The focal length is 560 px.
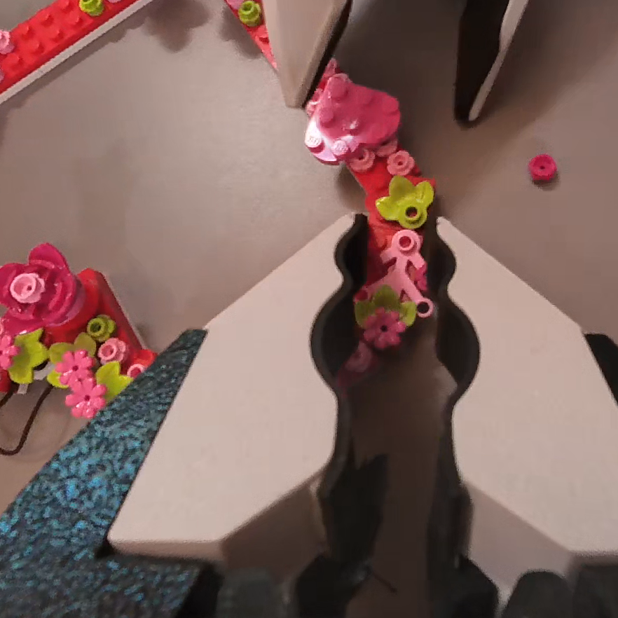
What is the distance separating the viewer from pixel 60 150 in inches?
7.80

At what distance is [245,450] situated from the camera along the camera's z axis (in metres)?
0.077

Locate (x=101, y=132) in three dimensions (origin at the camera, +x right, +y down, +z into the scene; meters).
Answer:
(-0.066, -0.059, 0.195)

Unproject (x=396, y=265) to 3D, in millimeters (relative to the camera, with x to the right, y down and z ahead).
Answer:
(24, -12, 143)

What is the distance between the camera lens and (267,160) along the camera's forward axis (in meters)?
0.177

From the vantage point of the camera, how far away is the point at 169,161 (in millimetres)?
186

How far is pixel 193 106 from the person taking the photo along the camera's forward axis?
0.188m

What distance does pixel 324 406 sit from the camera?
0.271 feet

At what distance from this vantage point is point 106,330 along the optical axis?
0.164m

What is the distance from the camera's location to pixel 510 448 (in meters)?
0.073

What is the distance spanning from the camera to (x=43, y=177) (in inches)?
7.78
